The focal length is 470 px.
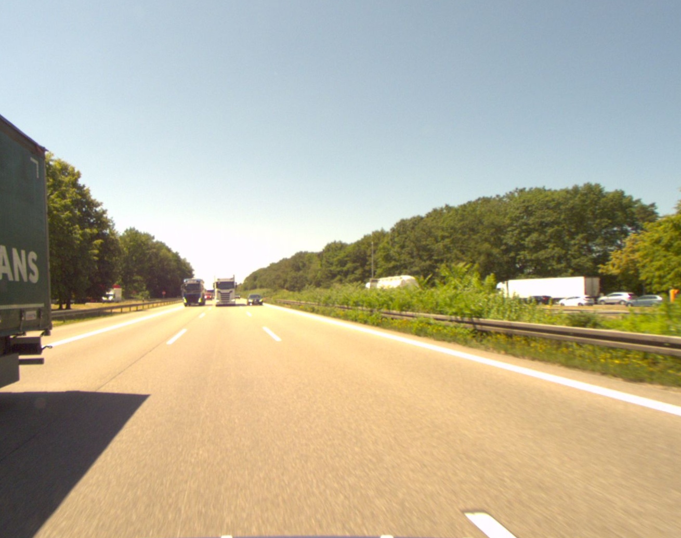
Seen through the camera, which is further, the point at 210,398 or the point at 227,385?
the point at 227,385

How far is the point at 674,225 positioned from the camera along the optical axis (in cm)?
3677

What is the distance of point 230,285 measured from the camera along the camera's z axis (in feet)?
183

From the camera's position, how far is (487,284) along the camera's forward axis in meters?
16.6

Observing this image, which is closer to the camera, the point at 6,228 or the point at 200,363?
the point at 6,228

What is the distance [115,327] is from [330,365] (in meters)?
16.1

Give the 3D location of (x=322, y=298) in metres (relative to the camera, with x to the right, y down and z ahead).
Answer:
(-1.52, 2.02, 32.87)

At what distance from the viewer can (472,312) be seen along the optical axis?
46.0ft

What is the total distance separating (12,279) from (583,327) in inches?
432

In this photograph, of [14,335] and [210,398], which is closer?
[14,335]

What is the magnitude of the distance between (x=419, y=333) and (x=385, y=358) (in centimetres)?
510

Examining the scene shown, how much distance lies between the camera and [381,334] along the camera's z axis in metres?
17.6

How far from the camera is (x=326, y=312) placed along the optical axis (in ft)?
101

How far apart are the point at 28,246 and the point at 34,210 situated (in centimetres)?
63

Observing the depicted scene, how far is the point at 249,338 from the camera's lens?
16527 mm

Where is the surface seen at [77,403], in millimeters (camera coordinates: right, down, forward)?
(-4059, 2074, 6506)

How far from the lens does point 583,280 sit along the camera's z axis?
76.5 meters

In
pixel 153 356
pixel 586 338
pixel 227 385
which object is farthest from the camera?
pixel 153 356

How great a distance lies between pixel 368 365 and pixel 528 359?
3325mm

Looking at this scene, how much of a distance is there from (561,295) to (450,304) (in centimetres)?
6921

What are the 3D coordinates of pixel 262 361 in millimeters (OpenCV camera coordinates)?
(-1921, 2205, 11069)

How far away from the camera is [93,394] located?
7149mm

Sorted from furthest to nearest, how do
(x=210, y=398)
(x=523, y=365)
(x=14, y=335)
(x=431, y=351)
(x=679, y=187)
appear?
(x=679, y=187), (x=431, y=351), (x=523, y=365), (x=210, y=398), (x=14, y=335)
